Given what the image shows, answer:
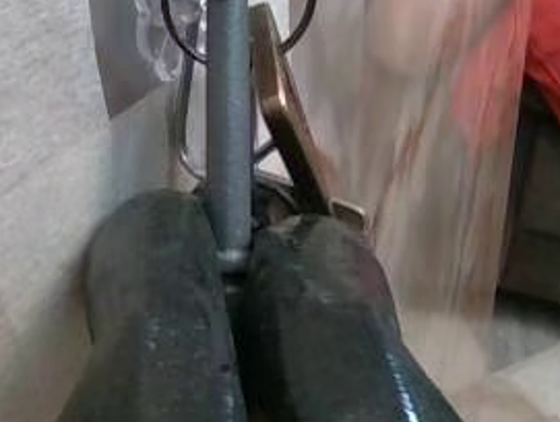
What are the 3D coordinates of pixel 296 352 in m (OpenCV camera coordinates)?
(0.001, 0.012, 0.072)

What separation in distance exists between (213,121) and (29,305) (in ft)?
0.107

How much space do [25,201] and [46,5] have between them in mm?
23

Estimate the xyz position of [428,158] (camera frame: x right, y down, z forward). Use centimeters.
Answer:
(5.2, -1.9, 31.5)

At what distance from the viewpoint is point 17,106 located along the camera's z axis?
3.61 inches

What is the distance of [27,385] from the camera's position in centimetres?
10.0

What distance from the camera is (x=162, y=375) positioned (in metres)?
0.070

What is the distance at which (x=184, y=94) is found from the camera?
12.6cm

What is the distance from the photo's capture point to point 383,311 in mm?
81

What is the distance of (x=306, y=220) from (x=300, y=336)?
0.031 metres

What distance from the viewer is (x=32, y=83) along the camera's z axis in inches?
3.69

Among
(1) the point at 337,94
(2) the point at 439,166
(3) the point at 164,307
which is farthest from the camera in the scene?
(2) the point at 439,166

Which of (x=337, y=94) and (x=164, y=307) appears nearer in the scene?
(x=164, y=307)

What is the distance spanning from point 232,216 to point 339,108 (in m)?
0.104

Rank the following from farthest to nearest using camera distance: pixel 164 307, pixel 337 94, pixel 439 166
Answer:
pixel 439 166 → pixel 337 94 → pixel 164 307

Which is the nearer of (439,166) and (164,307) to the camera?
(164,307)

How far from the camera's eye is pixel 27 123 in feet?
0.308

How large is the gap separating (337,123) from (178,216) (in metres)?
0.109

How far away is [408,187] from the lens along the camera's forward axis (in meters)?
0.293

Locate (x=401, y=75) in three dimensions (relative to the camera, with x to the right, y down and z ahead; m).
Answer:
(0.035, -0.040, 0.257)

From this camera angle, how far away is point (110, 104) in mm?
109

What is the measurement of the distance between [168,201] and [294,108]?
25 millimetres
